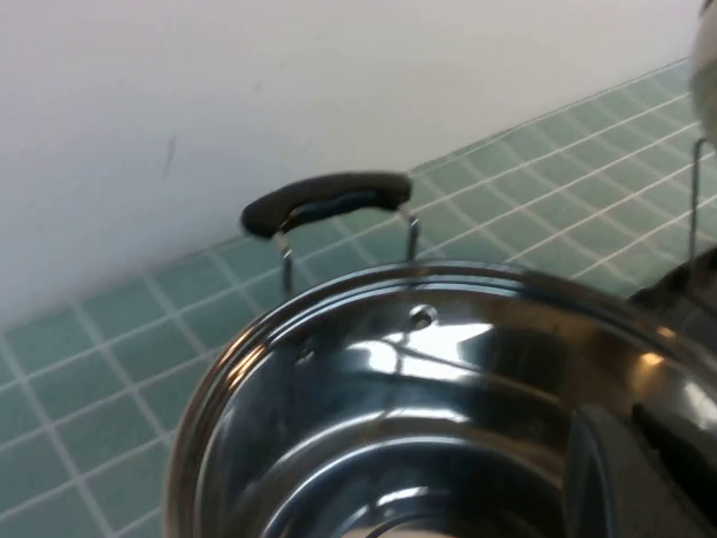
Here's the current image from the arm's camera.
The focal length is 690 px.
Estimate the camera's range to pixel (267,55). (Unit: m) I'd estimate 0.46 metres.
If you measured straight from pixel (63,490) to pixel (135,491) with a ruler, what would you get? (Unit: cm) Around 4 centimetres.
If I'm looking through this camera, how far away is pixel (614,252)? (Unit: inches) Roughly 23 inches from the viewpoint.
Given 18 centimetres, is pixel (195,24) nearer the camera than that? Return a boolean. False
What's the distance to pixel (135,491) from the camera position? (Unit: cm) It's about 37 centimetres away.
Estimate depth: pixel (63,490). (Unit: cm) 37 centimetres.
